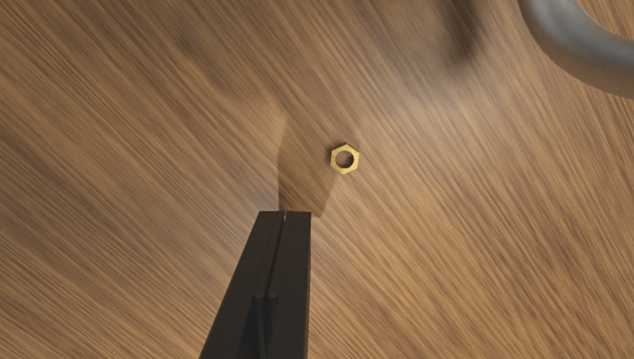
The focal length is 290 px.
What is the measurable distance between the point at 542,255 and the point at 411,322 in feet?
0.205

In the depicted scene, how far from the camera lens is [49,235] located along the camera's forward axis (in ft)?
0.406

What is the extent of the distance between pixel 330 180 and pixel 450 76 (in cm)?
5.5

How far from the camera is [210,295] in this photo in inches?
5.21

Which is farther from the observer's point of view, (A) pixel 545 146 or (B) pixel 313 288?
(B) pixel 313 288

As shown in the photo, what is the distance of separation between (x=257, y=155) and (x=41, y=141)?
8.2 centimetres

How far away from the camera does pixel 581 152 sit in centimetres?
10.7

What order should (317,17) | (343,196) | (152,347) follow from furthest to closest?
1. (152,347)
2. (343,196)
3. (317,17)

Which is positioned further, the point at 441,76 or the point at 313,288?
the point at 313,288

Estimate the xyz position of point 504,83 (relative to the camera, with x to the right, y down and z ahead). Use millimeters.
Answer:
(64, -33, 100)

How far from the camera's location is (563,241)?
0.392 feet

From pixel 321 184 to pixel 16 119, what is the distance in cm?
11.5

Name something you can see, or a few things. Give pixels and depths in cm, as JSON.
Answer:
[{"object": "nut", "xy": [350, 165], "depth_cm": 10.7}]

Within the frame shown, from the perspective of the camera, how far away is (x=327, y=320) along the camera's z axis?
0.446ft

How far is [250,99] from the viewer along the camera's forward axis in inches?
4.06

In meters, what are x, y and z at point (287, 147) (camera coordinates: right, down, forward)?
(-0.011, -0.012, 0.109)

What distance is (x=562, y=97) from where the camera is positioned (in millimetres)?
101

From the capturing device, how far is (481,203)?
115 mm
